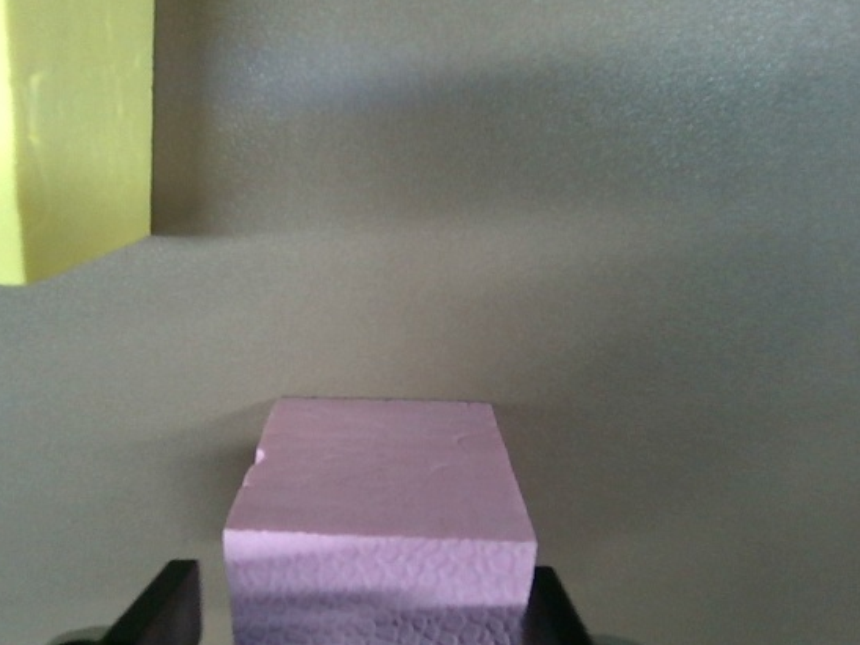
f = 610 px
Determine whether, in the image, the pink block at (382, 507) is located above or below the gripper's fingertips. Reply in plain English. In the image, the pink block at (382, 507) is above the gripper's fingertips.
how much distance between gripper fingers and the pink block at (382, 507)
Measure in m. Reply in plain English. Measured from the fingertips, the pink block at (382, 507) is 0.053 m away.
